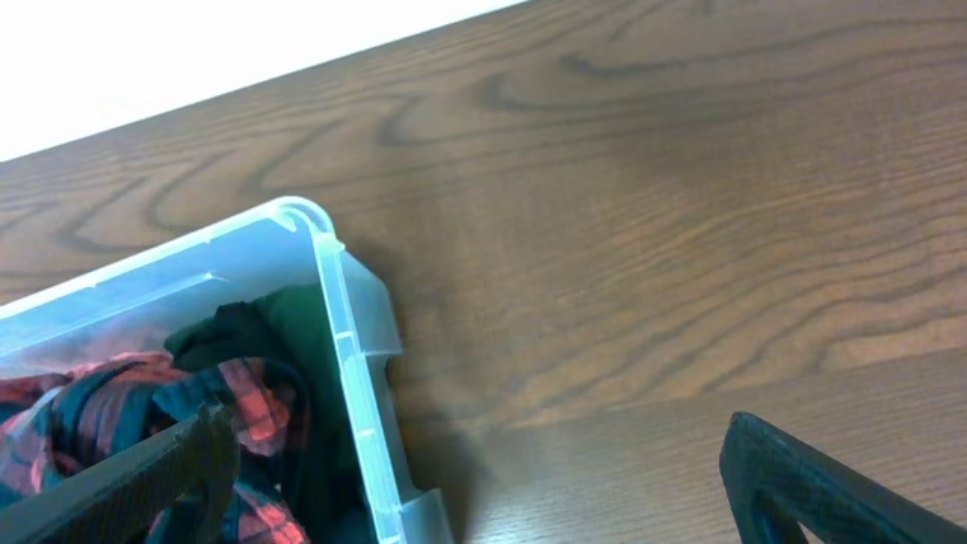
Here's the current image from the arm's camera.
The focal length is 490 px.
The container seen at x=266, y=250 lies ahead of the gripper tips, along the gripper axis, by 22.4 cm.
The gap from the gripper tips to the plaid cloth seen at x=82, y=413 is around 25.6 cm.
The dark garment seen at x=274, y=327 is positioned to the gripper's left.
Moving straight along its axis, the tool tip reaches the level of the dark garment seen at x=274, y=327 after 24.6 cm.
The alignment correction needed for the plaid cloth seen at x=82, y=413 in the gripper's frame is 20.3 cm to the left and 9.8 cm down.
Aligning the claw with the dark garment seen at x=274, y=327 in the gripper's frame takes 15.7 cm to the left and 12.2 cm down.
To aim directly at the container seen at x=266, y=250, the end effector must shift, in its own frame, down.
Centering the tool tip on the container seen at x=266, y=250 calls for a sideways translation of 14.1 cm to the left.
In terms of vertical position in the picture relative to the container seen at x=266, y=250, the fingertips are further down.
